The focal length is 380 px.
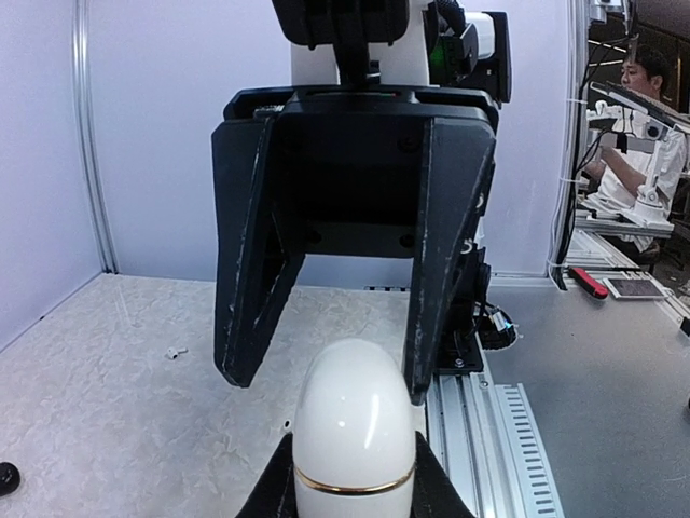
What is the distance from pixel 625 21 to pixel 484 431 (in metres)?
0.701

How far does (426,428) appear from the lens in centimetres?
39.2

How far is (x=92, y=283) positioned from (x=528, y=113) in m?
0.960

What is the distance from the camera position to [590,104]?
22.15 inches

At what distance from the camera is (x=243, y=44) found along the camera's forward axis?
619 mm

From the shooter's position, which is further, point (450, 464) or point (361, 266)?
point (361, 266)

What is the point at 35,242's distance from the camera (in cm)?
59.0

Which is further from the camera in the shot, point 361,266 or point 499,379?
point 361,266

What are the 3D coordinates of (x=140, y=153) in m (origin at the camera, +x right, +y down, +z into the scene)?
(-0.446, -0.229, 0.723)

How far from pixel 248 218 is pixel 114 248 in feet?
2.976

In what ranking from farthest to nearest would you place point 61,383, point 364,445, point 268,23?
point 268,23, point 61,383, point 364,445

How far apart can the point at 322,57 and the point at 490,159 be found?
0.069 m

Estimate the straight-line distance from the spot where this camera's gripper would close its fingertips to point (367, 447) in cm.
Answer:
2.5

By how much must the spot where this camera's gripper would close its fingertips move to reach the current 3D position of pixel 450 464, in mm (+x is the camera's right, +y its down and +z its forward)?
(103, 155, 242)

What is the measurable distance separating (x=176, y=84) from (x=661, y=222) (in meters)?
1.439

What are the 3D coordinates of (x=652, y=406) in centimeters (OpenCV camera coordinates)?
(40.3, 19.3, 36.1)

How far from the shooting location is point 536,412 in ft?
1.280

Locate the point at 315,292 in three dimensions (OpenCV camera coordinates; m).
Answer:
(-0.056, 0.060, 0.687)

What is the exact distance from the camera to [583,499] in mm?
271

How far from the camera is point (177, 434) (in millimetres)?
374

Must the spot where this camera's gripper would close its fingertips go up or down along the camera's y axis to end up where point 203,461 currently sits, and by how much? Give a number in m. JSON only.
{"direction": "down", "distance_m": 0.161}

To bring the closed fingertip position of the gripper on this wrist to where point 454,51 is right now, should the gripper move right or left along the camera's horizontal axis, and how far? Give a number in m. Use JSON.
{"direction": "right", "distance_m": 0.065}

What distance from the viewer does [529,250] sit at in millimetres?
711

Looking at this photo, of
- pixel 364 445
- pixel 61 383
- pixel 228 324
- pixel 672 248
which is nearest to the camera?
pixel 364 445

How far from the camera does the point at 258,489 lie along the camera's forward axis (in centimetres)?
6.8

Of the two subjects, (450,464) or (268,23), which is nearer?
(450,464)

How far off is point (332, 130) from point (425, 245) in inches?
2.04
